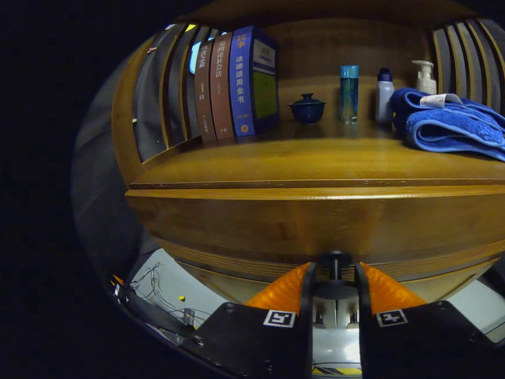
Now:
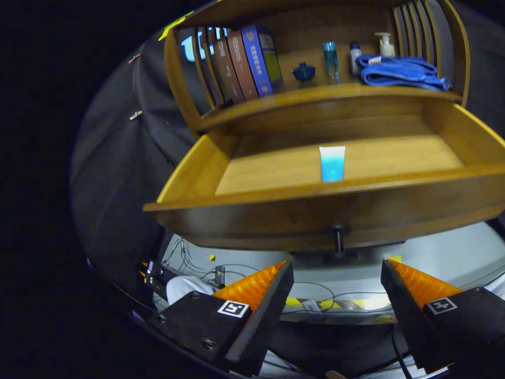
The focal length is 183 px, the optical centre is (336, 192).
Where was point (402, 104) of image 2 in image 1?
hidden
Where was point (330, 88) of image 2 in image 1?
[343, 144]
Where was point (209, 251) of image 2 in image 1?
[181, 286]
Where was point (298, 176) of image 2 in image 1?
hidden
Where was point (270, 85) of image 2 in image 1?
[253, 123]
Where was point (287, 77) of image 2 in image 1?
[284, 114]
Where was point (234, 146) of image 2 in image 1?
hidden
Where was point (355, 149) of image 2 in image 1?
hidden
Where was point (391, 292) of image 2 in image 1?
on the gripper
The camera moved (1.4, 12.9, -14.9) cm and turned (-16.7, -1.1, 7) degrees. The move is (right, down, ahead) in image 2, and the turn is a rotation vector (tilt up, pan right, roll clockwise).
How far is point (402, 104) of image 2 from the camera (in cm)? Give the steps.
Match in image 1: hidden, so can't triangulate
Depth ≈ 36.5 cm
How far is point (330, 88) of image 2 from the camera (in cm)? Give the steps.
Match in image 1: (343, 144)
Lens distortion: too large to triangulate
Depth ≈ 31.4 cm
